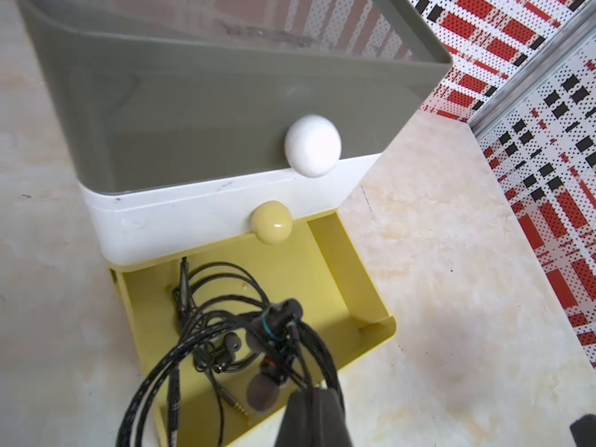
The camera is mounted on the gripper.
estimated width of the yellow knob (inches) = 1.1
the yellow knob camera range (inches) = 7.8
